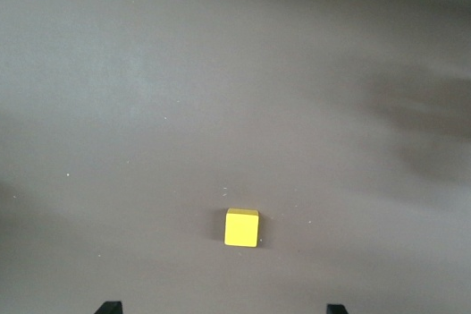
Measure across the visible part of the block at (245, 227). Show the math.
Real size ≈ 5.5 cm
Edge pixels: (224, 226), (260, 228)
Size in pixels = √((260 - 224)² + (228 - 226)²) = 36 px
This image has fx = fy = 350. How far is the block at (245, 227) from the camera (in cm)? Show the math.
Distance from the camera = focal length × real size / size in pixels = 350 × 5.5 / 36 = 53.5 cm
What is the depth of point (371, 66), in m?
0.548
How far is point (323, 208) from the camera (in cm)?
57.6
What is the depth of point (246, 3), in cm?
54.3
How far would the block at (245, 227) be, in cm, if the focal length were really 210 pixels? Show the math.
Distance from the camera = focal length × real size / size in pixels = 210 × 5.5 / 36 = 32.1 cm
